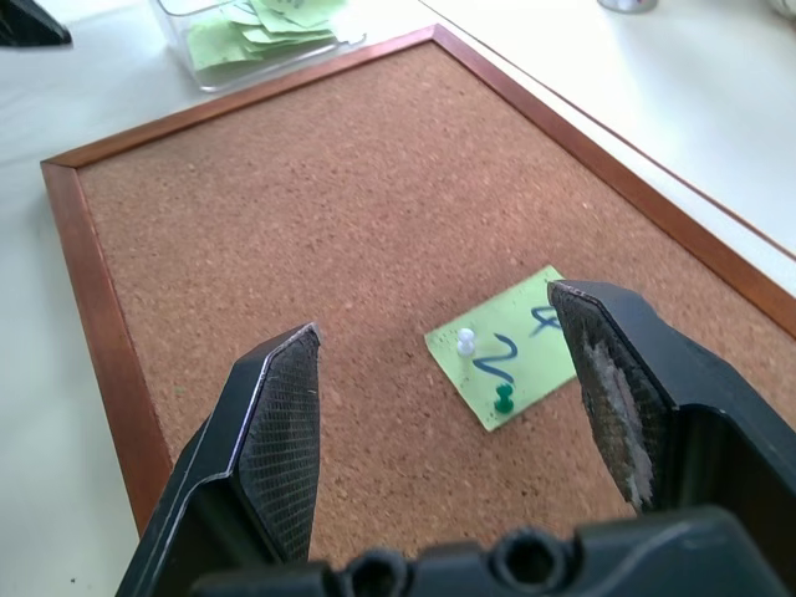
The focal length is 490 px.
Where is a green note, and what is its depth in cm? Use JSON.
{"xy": [520, 360], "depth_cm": 22.9}
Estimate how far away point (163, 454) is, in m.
0.194
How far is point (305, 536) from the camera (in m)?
0.078
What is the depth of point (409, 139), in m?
0.315
